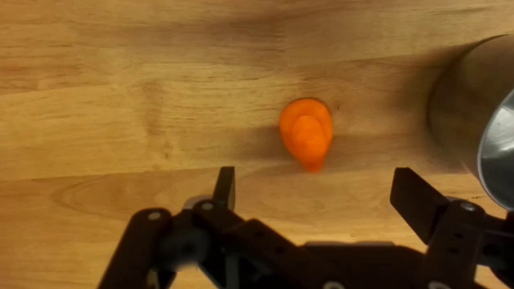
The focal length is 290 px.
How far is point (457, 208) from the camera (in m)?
0.113
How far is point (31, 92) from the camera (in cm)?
22.9
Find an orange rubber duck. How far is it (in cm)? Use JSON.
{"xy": [306, 121], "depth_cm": 18.7}
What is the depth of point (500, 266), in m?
0.113
